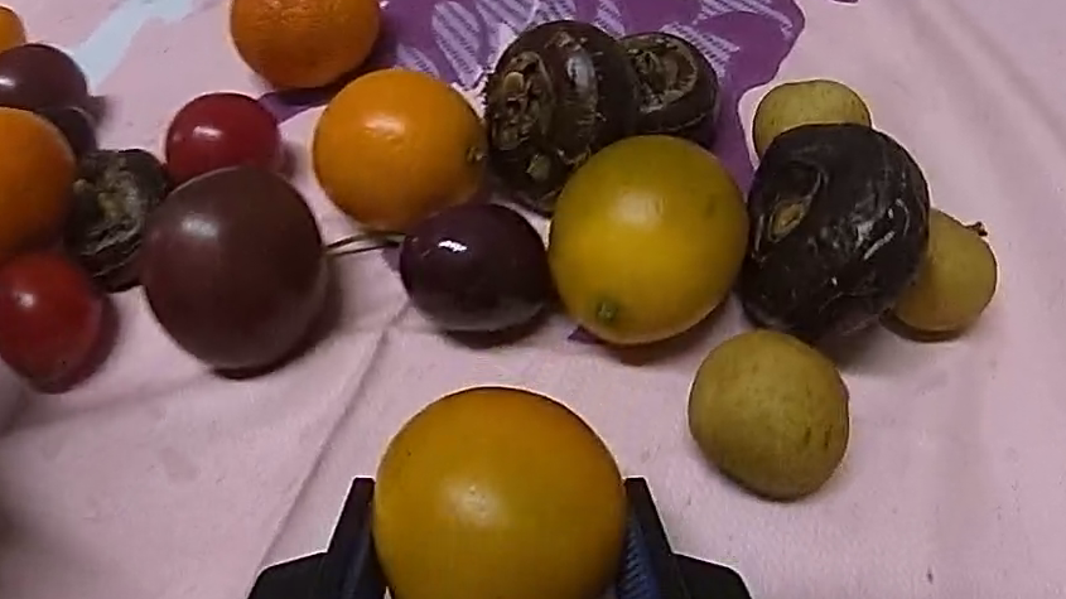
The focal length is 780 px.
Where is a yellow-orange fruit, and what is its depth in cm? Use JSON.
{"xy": [497, 523], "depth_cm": 9.6}
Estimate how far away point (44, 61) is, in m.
0.206
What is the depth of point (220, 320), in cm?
14.2
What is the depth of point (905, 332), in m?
0.145
